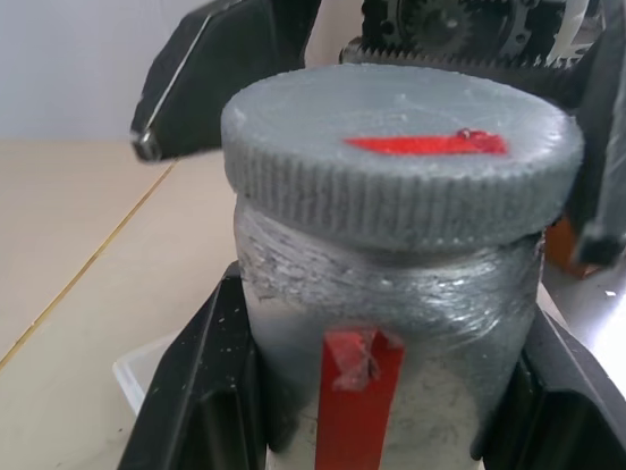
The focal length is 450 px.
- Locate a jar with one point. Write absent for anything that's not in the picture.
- <390, 337>
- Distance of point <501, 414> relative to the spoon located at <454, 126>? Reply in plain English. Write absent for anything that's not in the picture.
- absent
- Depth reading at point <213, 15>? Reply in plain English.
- Depth: 8.0 centimetres.
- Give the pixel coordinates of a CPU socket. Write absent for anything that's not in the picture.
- absent
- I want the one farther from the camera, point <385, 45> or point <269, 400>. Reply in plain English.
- Point <385, 45>.
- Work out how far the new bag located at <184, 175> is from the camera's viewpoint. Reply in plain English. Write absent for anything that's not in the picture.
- absent
